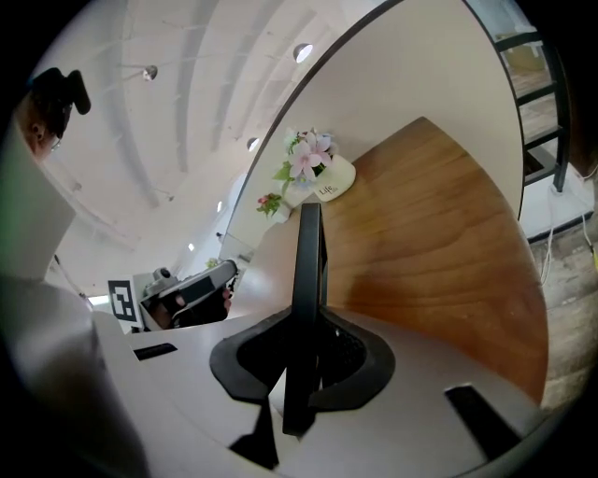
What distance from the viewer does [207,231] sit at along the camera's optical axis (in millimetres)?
4185

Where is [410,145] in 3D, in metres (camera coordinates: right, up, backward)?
(0.211, 0.188, -0.214)

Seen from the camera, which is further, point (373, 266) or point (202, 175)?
point (202, 175)

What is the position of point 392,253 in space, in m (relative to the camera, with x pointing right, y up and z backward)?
(0.105, -0.019, -0.155)

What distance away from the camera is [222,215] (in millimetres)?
4710

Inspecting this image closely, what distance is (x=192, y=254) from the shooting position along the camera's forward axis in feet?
13.483

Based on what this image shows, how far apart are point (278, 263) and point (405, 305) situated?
373mm

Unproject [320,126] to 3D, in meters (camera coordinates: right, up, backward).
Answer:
(0.042, 0.316, -0.336)

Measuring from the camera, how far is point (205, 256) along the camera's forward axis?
14.268 ft

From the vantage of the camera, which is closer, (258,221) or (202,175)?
(258,221)

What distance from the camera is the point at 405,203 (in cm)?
17.3

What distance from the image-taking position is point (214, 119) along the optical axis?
2854mm

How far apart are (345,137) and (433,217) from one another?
1.117 ft

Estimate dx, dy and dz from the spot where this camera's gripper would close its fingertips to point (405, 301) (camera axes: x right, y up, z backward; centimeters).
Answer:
(10.5, -0.9, -0.8)

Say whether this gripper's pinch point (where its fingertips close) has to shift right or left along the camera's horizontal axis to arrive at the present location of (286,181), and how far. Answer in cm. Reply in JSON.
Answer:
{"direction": "left", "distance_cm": 4.0}

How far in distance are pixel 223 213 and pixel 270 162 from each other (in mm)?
5161

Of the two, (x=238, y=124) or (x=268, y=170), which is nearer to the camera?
(x=268, y=170)

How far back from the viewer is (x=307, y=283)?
92 mm

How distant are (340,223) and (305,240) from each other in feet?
0.640

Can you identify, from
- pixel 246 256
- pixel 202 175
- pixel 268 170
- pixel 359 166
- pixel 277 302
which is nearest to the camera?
pixel 277 302

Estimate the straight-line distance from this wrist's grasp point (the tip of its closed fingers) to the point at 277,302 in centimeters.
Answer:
24.1

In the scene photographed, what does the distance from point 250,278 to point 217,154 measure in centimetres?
520.8

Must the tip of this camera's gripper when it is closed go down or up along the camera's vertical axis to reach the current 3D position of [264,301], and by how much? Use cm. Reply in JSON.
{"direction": "down", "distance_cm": 12.8}

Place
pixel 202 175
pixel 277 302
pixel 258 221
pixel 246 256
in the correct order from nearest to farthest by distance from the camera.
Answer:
pixel 277 302, pixel 258 221, pixel 246 256, pixel 202 175

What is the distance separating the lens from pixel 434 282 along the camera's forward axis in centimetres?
10.0

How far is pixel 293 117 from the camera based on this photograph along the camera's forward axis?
0.330 metres

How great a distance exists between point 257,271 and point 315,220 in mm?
568
